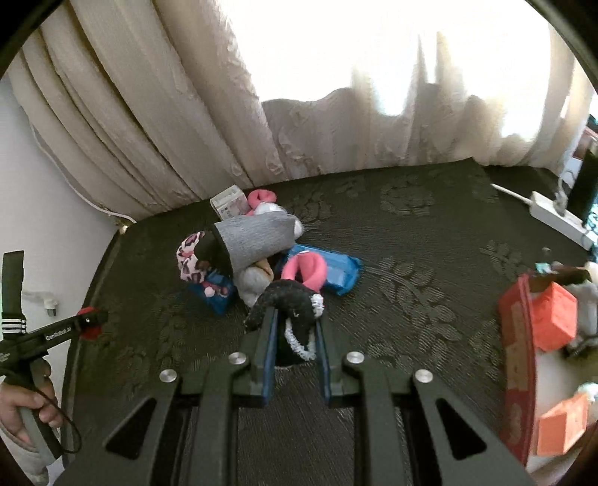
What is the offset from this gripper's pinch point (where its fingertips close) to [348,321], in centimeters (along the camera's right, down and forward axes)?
(5.5, 3.4, 10.2)

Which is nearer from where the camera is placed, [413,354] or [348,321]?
[413,354]

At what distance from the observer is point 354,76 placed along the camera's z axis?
23.6 cm

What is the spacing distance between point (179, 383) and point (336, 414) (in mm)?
176

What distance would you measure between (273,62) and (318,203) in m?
0.225

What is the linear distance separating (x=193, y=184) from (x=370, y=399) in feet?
1.461

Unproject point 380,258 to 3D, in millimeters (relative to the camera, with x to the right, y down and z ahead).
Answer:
(104, 4, 265)

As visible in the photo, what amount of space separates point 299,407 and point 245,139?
364 mm

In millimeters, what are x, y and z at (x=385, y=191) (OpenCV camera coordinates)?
(140, -98, 326)

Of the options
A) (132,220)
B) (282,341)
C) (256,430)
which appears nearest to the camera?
(282,341)

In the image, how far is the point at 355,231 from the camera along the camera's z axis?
0.976 feet

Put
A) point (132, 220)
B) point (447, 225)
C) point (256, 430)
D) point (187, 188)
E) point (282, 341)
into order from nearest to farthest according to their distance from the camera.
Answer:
point (282, 341) → point (256, 430) → point (447, 225) → point (187, 188) → point (132, 220)

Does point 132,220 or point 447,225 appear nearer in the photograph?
point 447,225

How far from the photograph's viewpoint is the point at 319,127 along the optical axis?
31.3 centimetres

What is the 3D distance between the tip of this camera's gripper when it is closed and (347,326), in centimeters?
12.0

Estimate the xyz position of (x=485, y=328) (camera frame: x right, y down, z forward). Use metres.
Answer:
(0.209, 0.080, 0.177)

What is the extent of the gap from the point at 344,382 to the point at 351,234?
0.247 meters

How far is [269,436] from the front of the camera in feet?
0.572

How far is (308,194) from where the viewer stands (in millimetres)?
367

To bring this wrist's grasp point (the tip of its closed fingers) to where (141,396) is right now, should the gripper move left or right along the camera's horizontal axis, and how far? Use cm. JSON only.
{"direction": "left", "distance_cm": 4.9}

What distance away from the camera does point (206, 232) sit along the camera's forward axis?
0.224m

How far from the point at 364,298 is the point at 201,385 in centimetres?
20.8

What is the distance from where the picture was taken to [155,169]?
0.350 metres

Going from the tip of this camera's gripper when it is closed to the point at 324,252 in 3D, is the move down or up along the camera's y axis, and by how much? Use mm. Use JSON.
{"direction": "up", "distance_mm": 39}

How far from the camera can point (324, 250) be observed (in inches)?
11.50

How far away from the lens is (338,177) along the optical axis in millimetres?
377

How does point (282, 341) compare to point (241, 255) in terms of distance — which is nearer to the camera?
point (282, 341)
